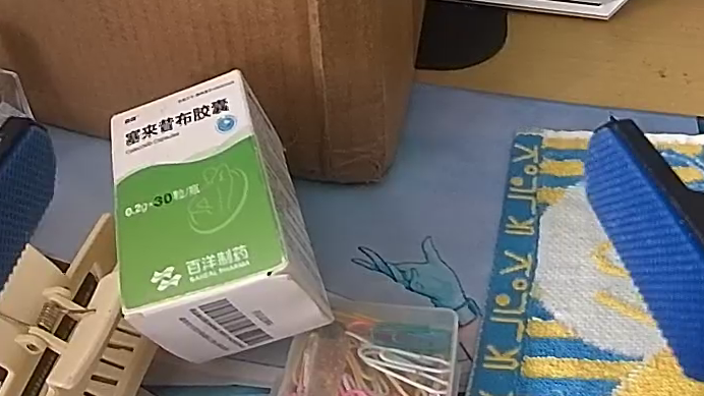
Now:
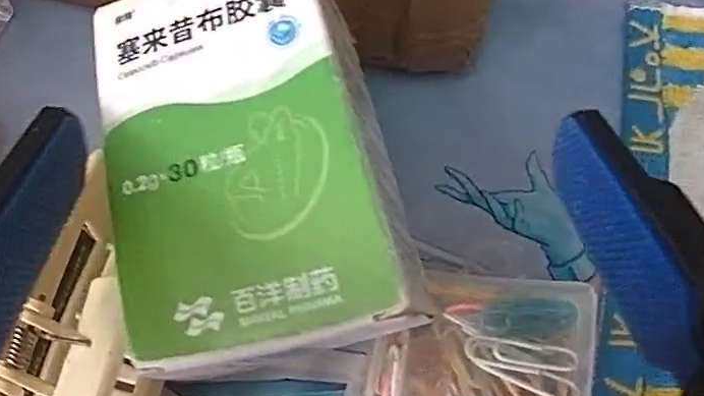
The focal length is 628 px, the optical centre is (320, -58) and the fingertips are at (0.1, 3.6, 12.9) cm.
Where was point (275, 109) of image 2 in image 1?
[219, 165]
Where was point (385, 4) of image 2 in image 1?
[309, 128]
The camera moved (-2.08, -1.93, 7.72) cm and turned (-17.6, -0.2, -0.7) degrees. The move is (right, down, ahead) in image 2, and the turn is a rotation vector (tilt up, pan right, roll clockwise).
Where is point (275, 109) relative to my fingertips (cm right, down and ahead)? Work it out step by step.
Same point in image 1: (219, 165)
Lens distortion: too large to triangulate
Estimated depth ≈ 10.3 cm
Right of the camera = (x − centre x) × depth ÷ focal length = (275 − 320) × 10.3 ÷ 628 = -0.7 cm
Down from the camera = (y − centre y) × depth ÷ focal length = (109 − (-58)) × 10.3 ÷ 628 = 2.7 cm
From the fingertips = (right, down, depth) − fingertips = (-0.7, 2.7, 10.3) − (0.1, 3.6, 12.9) = (-0.8, -0.9, -2.6) cm
Between the fingers? maybe
